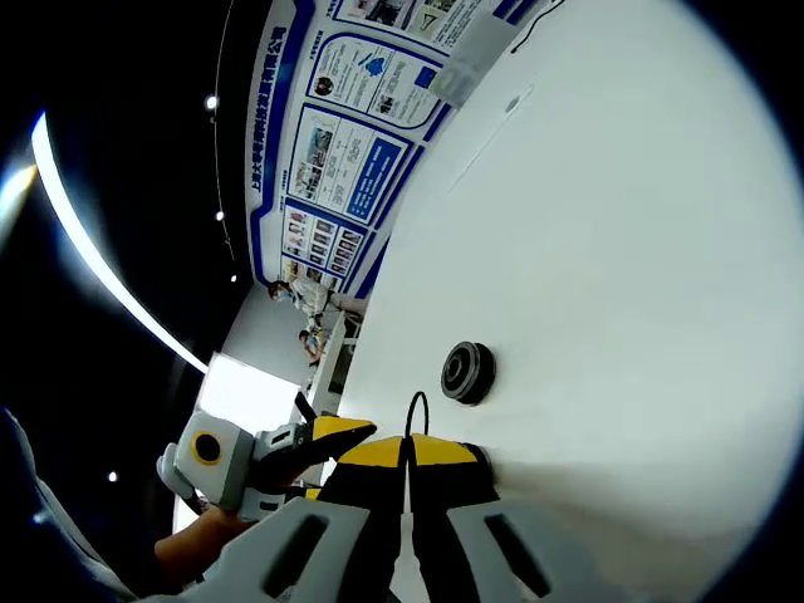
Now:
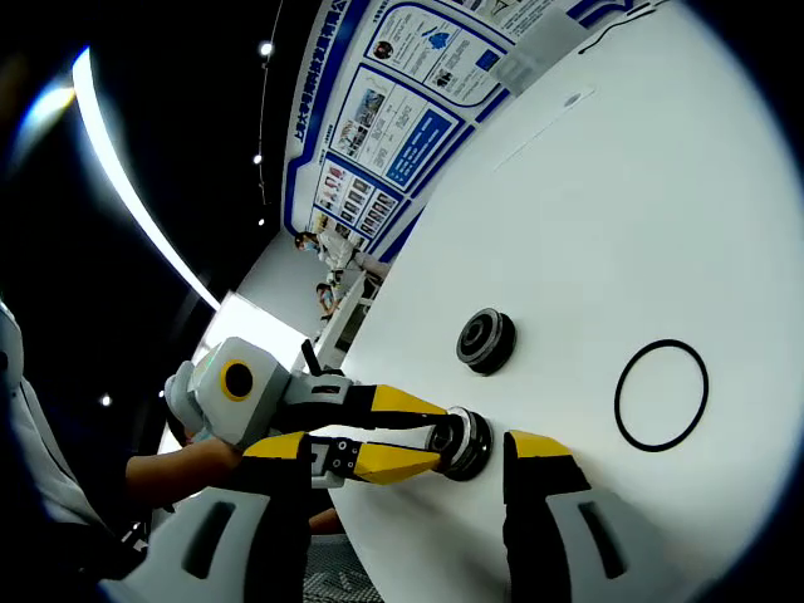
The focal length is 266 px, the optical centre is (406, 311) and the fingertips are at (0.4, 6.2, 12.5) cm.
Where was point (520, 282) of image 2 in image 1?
[490, 307]
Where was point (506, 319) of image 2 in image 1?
[483, 349]
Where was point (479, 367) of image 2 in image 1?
[465, 399]
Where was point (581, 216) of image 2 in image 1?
[537, 228]
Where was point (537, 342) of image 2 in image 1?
[515, 366]
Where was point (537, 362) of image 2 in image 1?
[518, 386]
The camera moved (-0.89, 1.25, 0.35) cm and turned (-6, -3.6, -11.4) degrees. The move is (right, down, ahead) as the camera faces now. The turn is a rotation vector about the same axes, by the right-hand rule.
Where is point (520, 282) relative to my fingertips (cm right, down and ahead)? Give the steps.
In image 1: (490, 307)
Lens distortion: too large to triangulate
Depth by eye ≈ 19.1 cm
Right of the camera ≈ 8.8 cm
Down from the camera ≈ -2.3 cm
From the fingertips = (right, down, depth) - fingertips = (8.8, -2.3, 19.1) - (0.4, 6.2, 12.5) = (8.4, -8.5, 6.6) cm
Between the fingers? no
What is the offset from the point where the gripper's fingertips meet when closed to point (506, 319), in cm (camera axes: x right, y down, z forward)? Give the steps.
In image 1: (483, 349)
Lens distortion: small
Corrected for the turn = (483, 349) rotated by (6, 3.6, 11.4) degrees = (494, 338)
Parallax in y = 338 - 319 = 19 px
Pixels from centre = 338 - 311 = 27 px
Depth = (focal length × move down - pixels from centre × move ahead) / parallax = (266 × 1.25 - 27 × 0.35) / 19 = (332.5 - 9.45) / 19 = 323.05 / 19 = 17.0 cm
Right of the camera ≈ 6.7 cm
Down from the camera ≈ 0.6 cm
From the fingertips = (right, down, depth) - fingertips = (6.7, 0.6, 17.0) - (0.4, 6.2, 12.5) = (6.3, -5.6, 4.5) cm
Between the fingers? no
